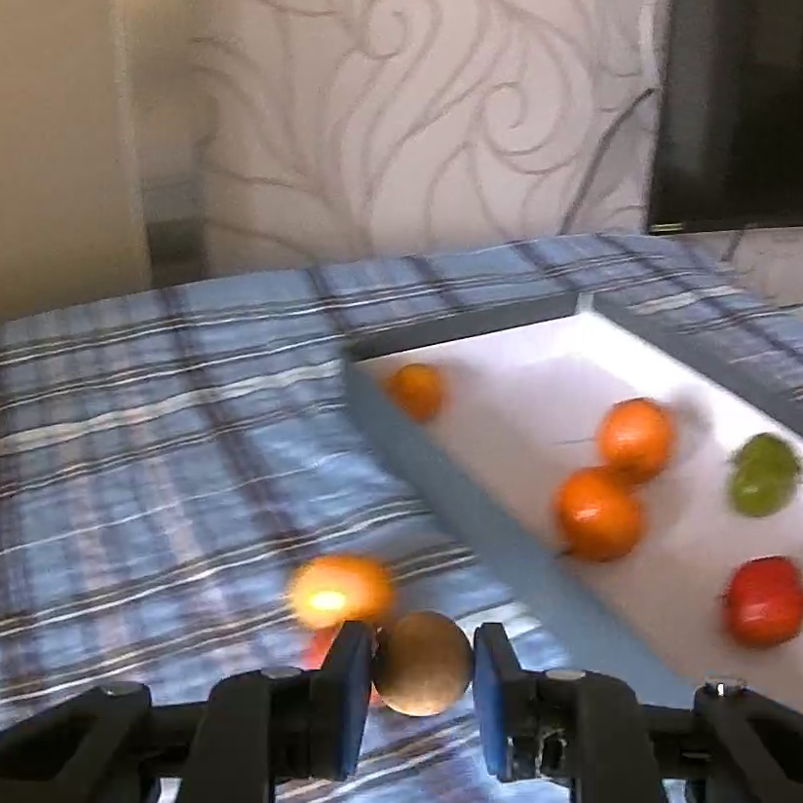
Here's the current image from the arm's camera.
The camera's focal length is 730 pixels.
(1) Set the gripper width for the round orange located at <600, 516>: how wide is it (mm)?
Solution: 33 millimeters.
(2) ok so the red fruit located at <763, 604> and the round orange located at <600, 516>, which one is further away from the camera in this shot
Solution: The round orange.
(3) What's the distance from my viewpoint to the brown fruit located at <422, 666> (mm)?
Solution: 148 millimeters.
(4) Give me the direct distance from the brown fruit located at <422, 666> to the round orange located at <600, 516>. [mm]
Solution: 154 millimeters.
